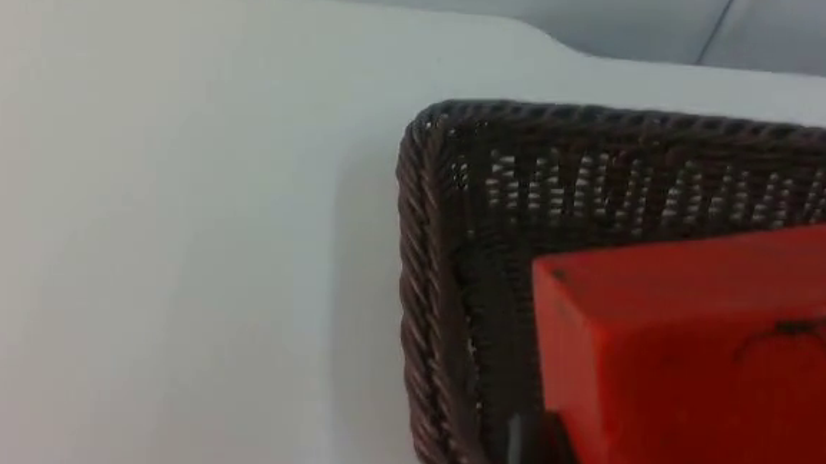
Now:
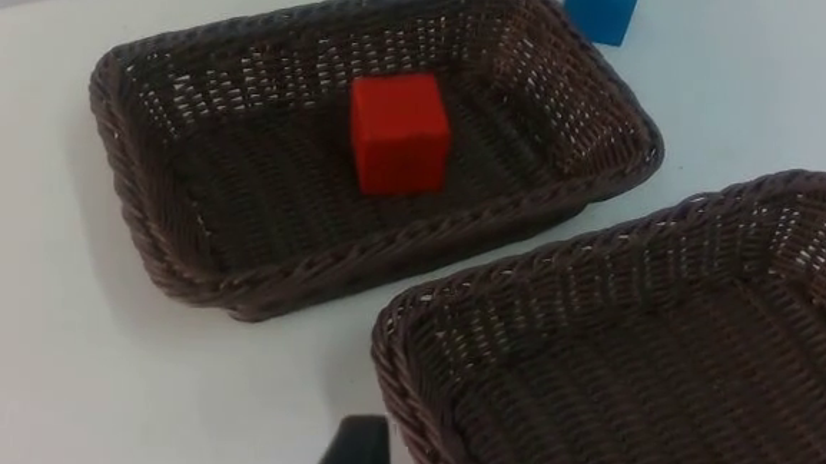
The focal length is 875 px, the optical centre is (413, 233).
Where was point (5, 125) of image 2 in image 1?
[277, 139]
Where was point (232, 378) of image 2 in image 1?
out of view
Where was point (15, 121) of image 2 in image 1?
[289, 138]
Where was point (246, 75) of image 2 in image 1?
[580, 177]
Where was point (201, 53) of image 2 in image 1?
[539, 137]
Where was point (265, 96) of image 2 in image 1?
[590, 208]
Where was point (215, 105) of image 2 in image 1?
[528, 200]
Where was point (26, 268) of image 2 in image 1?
[250, 331]
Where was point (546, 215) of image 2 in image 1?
out of view
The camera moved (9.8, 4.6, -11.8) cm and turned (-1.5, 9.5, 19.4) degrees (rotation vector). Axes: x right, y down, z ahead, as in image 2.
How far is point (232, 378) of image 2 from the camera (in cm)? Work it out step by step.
In image 1: out of view, so can't triangulate
Depth ≈ 46.2 cm
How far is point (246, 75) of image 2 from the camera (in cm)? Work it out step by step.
In image 1: (580, 177)
Lens distortion: small
Without the rotation = (580, 177) rotated by (1.5, -9.5, -19.4) degrees = (405, 128)
Disparity in x = 405 - 246 = 159 px
Pixels from centre = 405 - 413 = -8 px
Depth = (focal length · move right - pixels from centre · move ahead) / disparity = (875 · 9.8 - (-8) · (-11.8)) / 159 = (8575 - 94.4) / 159 = 8480.6 / 159 = 53.3 cm
